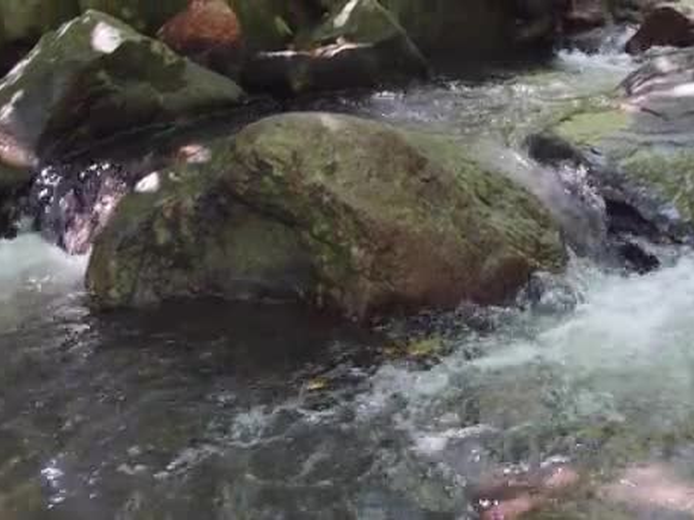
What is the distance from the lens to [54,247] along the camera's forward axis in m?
7.13

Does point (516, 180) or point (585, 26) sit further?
point (585, 26)

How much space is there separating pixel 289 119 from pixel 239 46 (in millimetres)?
4686

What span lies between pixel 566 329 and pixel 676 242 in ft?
4.04

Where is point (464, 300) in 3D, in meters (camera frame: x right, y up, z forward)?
(0.65, -0.22, 5.31)

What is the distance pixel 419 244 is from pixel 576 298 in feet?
3.12

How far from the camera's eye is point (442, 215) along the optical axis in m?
5.45

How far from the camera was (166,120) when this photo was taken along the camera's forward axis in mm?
8437

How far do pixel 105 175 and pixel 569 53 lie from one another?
261 inches

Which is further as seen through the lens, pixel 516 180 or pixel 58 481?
pixel 516 180

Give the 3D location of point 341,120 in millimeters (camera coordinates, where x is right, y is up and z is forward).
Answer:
(-31, 823, 5720)

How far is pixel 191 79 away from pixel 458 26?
4594mm

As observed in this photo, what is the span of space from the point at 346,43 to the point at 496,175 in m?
4.47

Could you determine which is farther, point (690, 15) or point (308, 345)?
point (690, 15)

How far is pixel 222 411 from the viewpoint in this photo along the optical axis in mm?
4626

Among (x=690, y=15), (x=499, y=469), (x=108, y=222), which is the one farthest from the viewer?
(x=690, y=15)

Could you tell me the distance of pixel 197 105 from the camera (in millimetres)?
8624

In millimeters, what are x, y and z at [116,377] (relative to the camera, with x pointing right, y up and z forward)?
(-1195, -612, 5066)

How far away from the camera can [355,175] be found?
214 inches

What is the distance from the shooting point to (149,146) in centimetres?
807

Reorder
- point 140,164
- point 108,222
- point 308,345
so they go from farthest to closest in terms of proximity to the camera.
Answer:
point 140,164
point 108,222
point 308,345

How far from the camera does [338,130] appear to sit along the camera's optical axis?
18.4ft

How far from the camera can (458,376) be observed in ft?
15.6
